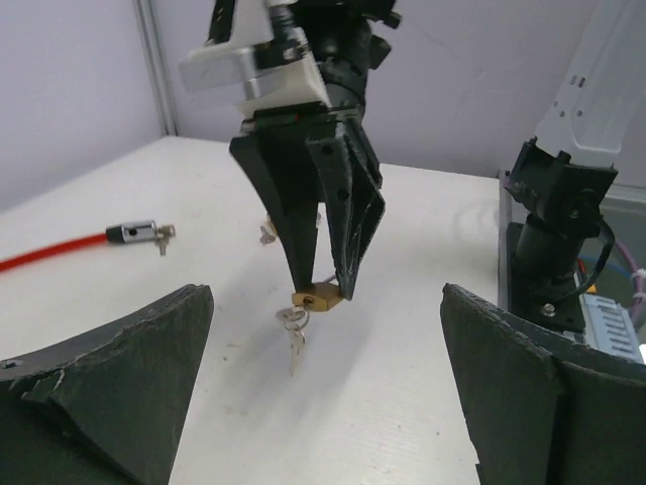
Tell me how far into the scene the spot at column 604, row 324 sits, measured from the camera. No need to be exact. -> Approx. 40 cm.
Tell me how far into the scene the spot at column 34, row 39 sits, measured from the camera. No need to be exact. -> Approx. 62 cm.
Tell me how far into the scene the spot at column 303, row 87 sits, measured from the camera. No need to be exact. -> Approx. 22 cm.
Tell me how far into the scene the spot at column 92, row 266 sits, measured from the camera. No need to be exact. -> Approx. 48 cm.
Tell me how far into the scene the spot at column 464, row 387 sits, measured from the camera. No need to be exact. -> Approx. 12 cm.
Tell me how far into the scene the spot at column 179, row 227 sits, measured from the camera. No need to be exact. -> Approx. 55 cm.
